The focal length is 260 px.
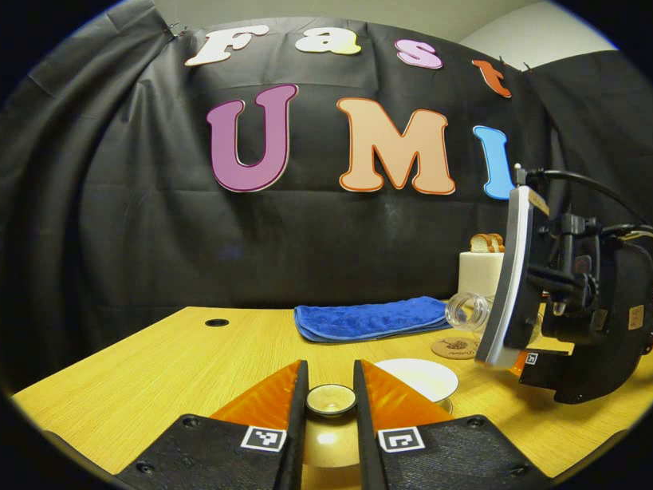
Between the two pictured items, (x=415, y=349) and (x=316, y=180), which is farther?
(x=316, y=180)

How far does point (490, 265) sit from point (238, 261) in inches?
23.93

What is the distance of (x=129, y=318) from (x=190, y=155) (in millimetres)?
566

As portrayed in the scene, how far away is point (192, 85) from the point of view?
23.43 inches

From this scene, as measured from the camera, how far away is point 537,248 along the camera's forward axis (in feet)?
0.462

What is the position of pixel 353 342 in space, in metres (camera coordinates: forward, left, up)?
(0.399, -0.045, -0.186)

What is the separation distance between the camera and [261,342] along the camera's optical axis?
39.9 cm

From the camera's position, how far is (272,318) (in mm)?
549

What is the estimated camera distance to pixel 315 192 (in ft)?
2.062

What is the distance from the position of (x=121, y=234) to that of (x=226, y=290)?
36.9cm

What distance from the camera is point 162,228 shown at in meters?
0.597

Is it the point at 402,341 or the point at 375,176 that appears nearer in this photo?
the point at 402,341

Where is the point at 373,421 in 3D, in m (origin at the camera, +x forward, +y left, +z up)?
(0.076, -0.018, -0.078)

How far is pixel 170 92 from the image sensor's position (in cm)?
57.4

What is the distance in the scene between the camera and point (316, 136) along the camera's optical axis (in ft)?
2.032

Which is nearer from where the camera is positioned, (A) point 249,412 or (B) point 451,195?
(A) point 249,412

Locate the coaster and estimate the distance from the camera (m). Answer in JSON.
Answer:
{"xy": [454, 348], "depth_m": 0.327}

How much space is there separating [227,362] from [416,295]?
51.5 centimetres
